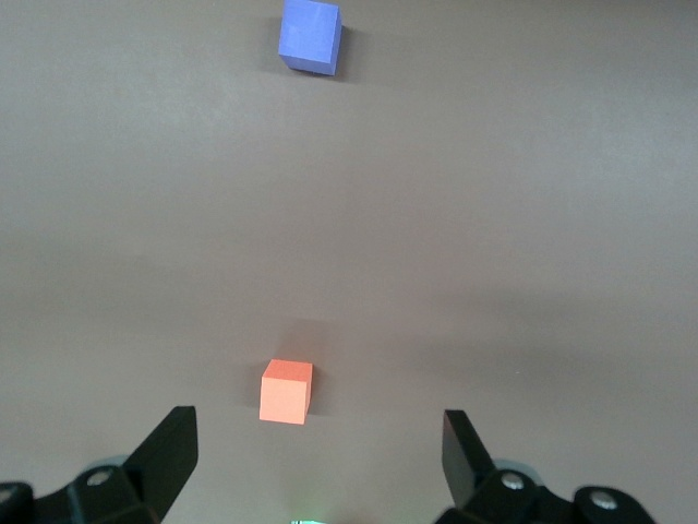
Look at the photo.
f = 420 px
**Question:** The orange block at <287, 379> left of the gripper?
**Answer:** Yes

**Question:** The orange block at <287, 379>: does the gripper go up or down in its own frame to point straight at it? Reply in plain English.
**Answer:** In the gripper's frame, the vertical direction toward the orange block at <287, 379> is down.

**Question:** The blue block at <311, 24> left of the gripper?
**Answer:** Yes

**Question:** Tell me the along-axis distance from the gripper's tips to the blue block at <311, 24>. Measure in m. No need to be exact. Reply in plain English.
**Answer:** The forward offset of the blue block at <311, 24> from the gripper's fingertips along the gripper's axis is 0.33 m.

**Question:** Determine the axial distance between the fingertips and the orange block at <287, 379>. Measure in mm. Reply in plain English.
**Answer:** The orange block at <287, 379> lies ahead of the gripper tips, along the gripper axis, by 382 mm.

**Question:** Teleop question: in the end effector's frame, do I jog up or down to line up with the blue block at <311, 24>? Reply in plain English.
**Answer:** In gripper coordinates, the vertical direction toward the blue block at <311, 24> is up.

